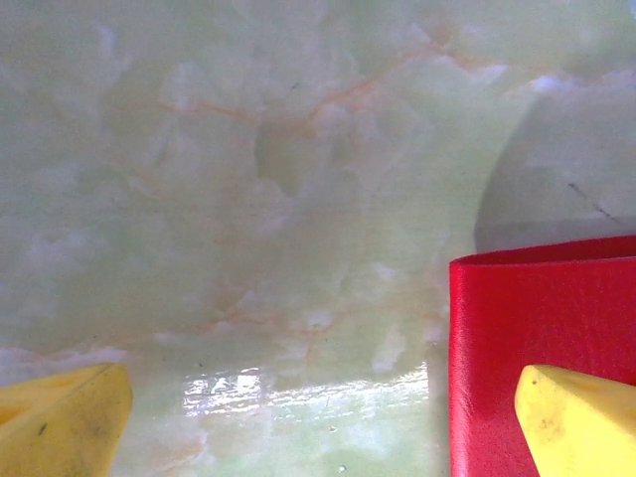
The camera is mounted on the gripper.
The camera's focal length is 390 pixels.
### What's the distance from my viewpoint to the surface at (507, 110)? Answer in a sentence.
The surface at (507, 110) sits about 0.113 meters away.

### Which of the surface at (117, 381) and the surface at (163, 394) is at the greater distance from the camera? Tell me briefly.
The surface at (163, 394), I'd say.

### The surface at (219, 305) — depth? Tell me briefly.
Roughly 0.108 meters from the viewpoint.

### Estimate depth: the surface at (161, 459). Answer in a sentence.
The surface at (161, 459) sits about 0.111 meters away.

